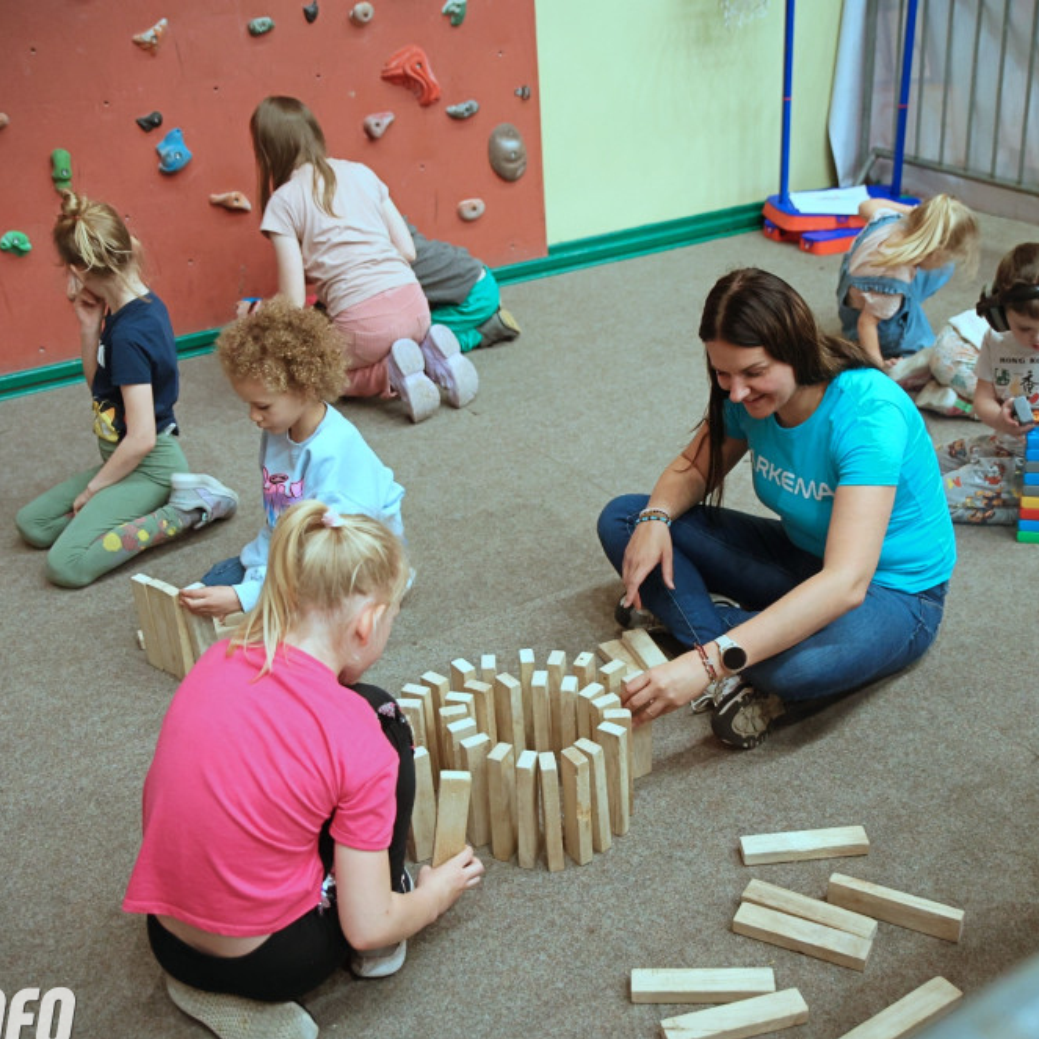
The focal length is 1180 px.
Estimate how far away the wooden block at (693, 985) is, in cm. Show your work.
Edges: (630, 986), (775, 984)
Physical span ≈ 23.1 cm
Apparent span = √((775 − 630)² + (986 − 984)²) = 145 px
Depth = focal length × physical span ÷ apparent span = 1180 × 23.1 ÷ 145 = 188.0 cm
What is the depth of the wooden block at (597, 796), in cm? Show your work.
Edges: (585, 738), (607, 850)
Physical span ≈ 20.8 cm
Apparent span = √((607 − 585)² + (850 − 738)²) = 114 px
Depth = focal length × physical span ÷ apparent span = 1180 × 20.8 ÷ 114 = 215.3 cm
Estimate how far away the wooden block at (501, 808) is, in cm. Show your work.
Edges: (501, 742), (501, 860)
Physical span ≈ 21.3 cm
Apparent span = 860 − 742 = 118 px
Depth = focal length × physical span ÷ apparent span = 1180 × 21.3 ÷ 118 = 213.0 cm
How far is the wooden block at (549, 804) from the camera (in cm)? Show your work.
Edges: (546, 751), (556, 871)
Physical span ≈ 21.5 cm
Apparent span = √((556 − 546)² + (871 − 751)²) = 120 px
Depth = focal length × physical span ÷ apparent span = 1180 × 21.5 ÷ 120 = 211.4 cm
